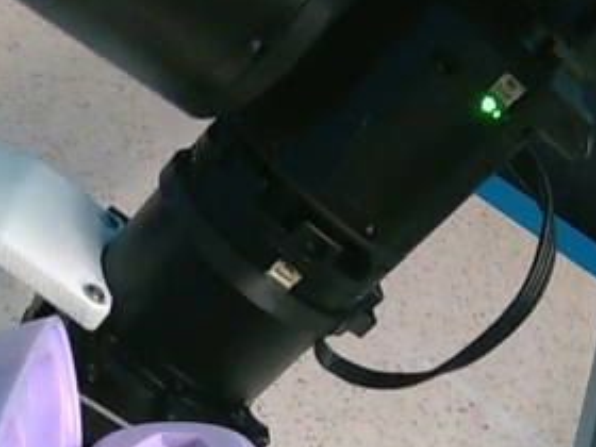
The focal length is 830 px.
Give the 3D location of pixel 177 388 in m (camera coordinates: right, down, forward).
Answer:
(-0.029, 0.040, 0.198)

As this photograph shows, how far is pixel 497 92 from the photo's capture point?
0.174m

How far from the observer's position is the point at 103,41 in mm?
154

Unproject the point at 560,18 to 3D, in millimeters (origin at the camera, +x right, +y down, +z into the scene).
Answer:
(44, -35, 156)

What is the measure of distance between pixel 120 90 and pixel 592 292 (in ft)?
1.209

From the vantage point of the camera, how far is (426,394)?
0.469 m

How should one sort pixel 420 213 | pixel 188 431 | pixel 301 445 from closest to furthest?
1. pixel 188 431
2. pixel 420 213
3. pixel 301 445

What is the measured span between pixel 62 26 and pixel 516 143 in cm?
9.6

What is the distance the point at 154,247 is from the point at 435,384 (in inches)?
12.51

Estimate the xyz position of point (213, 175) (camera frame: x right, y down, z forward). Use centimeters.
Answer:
(-1.9, -1.1, 18.9)

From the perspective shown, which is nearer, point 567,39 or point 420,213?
point 567,39

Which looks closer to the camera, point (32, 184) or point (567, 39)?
point (567, 39)

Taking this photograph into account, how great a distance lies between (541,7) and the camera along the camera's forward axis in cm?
15.9

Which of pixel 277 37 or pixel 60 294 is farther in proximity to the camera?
pixel 60 294

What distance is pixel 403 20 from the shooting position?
172 millimetres

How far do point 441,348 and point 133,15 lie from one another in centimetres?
39.3

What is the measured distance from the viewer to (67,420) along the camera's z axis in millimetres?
88

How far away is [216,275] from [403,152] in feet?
0.158

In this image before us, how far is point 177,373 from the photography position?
0.197 metres

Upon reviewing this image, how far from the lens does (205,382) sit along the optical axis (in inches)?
7.82

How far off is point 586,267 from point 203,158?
1.857 feet

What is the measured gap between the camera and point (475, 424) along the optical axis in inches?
18.50

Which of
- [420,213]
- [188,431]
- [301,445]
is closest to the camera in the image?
[188,431]
